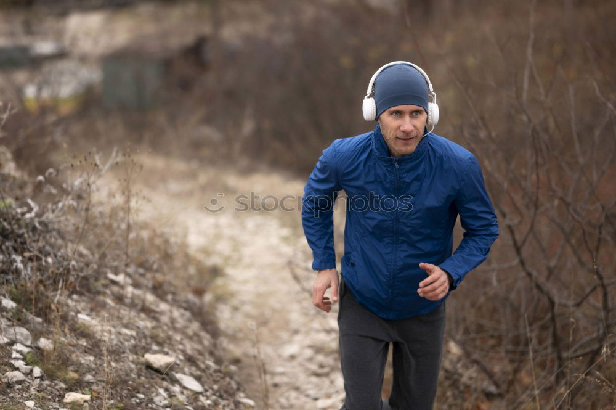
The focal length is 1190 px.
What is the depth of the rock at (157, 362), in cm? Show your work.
Edge pixels: (144, 354), (174, 364)
Actual size ≈ 18.2 cm
Size in the image = √((174 - 144)² + (364 - 354)²) = 32 px
Distance from the camera = focal length × actual size / size in the image = 1190 × 18.2 / 32 = 676.8 cm
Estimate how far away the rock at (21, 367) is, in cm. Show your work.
Edge pixels: (10, 360), (29, 372)
Actual size ≈ 10.9 cm
Size in the image = √((29 - 10)² + (372 - 360)²) = 22 px
Distance from the camera = focal length × actual size / size in the image = 1190 × 10.9 / 22 = 589.6 cm
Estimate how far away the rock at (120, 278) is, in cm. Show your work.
Edge pixels: (107, 277), (131, 279)
Actual size ≈ 17.2 cm
Size in the image = √((131 - 107)² + (279 - 277)²) = 24 px
Distance from the camera = focal length × actual size / size in the image = 1190 × 17.2 / 24 = 852.8 cm
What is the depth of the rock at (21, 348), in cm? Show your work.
Edge pixels: (13, 344), (29, 351)
Actual size ≈ 8.9 cm
Size in the image = √((29 - 13)² + (351 - 344)²) = 17 px
Distance from the camera = focal length × actual size / size in the image = 1190 × 8.9 / 17 = 623.0 cm
